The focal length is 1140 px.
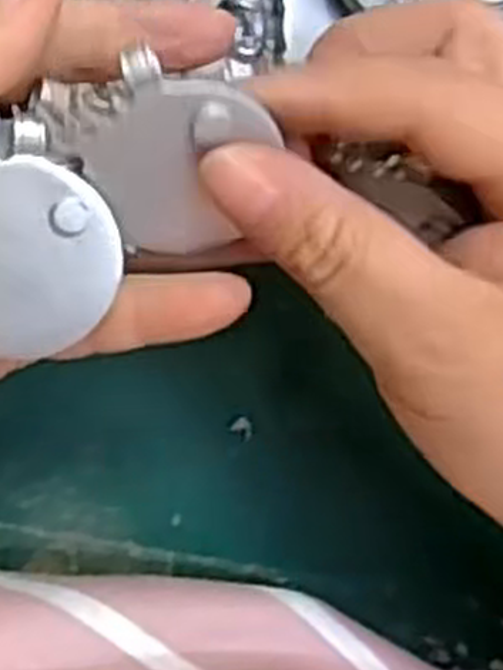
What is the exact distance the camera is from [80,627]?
10.22 inches

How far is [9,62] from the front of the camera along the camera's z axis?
20.1 centimetres

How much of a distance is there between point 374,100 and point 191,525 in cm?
14.1

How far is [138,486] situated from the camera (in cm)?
30.9

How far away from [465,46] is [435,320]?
61 millimetres

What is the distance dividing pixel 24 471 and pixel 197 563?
52 millimetres

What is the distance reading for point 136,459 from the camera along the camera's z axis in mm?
308

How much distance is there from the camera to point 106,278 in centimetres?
22.4

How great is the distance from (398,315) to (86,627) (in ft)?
0.34

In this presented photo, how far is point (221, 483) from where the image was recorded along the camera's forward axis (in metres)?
0.31

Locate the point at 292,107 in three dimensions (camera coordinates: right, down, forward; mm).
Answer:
(8, -45, 221)

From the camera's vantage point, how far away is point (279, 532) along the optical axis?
1.046 feet

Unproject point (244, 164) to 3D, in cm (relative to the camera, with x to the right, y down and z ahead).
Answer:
(-0.1, -3.3, 21.8)

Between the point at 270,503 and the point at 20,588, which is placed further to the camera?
the point at 270,503

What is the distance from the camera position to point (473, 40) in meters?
0.24

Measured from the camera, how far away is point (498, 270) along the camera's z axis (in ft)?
0.72

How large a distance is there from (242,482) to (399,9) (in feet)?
0.45

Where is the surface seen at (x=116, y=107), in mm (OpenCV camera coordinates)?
(-26, -43, 213)

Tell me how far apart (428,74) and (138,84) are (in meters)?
0.06
